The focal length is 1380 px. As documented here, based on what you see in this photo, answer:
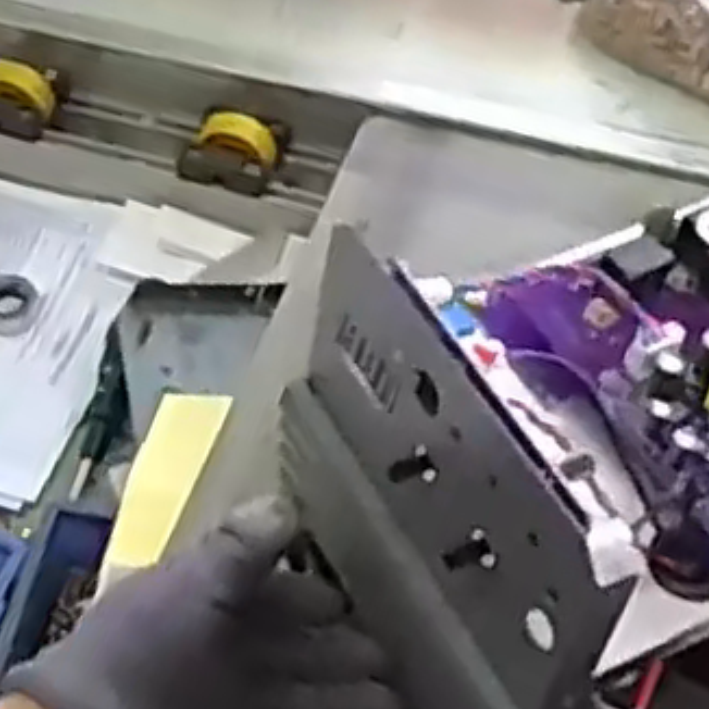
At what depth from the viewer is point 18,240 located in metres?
0.793

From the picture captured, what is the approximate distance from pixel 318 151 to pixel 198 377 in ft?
0.565

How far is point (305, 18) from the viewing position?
2.745ft

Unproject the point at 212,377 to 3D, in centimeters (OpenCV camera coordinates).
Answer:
(-7.4, 1.2, 71.7)

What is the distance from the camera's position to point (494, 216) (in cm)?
71.6

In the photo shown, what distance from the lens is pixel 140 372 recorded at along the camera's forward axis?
0.699 meters

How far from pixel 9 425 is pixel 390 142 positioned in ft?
0.827

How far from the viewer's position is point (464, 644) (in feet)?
1.431

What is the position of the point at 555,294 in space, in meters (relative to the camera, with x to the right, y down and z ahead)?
(0.071, -0.022, 0.499)

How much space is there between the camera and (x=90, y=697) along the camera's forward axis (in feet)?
1.334

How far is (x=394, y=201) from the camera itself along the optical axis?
72.3cm

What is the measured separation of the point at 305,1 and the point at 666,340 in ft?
1.470

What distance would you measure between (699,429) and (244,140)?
0.387 metres

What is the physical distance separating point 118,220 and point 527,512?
1.469 feet

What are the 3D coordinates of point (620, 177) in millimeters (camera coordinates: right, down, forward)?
(135, -91, 713)

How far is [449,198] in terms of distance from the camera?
0.724m

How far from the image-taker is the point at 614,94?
0.802 metres
